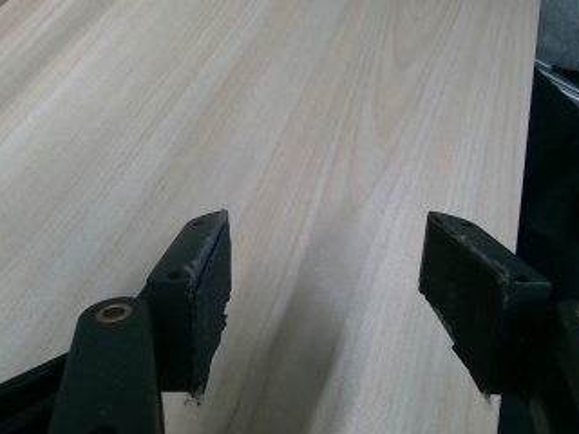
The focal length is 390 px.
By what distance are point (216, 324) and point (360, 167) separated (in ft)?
0.32

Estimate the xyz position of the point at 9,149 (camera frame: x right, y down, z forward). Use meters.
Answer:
(-0.094, -0.023, 0.132)

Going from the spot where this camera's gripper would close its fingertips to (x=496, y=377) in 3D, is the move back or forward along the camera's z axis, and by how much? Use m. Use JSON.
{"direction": "back", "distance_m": 0.040}

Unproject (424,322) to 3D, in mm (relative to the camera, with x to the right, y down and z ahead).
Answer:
(48, 38, 140)

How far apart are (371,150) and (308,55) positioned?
0.05 meters

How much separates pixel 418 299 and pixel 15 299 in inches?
5.16

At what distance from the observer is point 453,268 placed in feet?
0.28

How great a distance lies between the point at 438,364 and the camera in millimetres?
135

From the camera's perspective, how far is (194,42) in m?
0.17

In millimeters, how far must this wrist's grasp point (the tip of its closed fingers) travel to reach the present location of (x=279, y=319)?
34

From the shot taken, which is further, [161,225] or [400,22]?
[400,22]

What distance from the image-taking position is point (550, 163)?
0.876 feet

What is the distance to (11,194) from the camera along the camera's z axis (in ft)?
0.41

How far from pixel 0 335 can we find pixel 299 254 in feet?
0.30

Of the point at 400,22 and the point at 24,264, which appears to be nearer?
the point at 24,264

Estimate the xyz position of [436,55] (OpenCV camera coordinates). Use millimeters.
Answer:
(74, -82, 197)

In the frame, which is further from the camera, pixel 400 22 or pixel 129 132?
pixel 400 22

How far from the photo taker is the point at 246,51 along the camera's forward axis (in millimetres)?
171

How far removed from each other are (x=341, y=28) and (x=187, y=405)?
0.17 metres

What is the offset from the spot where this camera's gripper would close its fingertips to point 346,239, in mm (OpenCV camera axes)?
(10, 1, 33)

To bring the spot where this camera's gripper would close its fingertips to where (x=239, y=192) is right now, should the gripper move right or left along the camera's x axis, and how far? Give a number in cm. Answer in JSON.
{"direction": "left", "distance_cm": 2.9}

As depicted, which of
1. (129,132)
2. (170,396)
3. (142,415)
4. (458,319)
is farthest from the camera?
(129,132)

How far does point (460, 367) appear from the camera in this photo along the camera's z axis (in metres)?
0.14

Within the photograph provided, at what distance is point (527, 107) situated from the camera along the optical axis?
196 millimetres

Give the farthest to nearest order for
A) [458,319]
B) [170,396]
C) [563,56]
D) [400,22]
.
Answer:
[563,56], [400,22], [170,396], [458,319]

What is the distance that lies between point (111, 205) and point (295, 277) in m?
0.07

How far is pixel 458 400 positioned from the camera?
131mm
